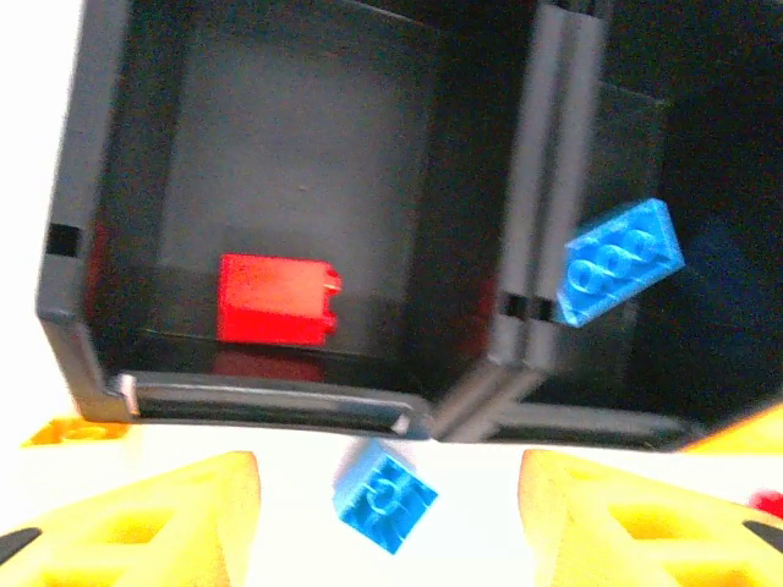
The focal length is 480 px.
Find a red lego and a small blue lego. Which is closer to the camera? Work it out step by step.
Red lego: pixel (278, 300), depth ~ 17.6 cm
Small blue lego: pixel (385, 495), depth ~ 20.0 cm
Compare the depths: 17.6 < 20.0
Answer: red lego
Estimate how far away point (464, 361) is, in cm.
14.8
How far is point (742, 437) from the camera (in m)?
0.21
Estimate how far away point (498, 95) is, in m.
0.15
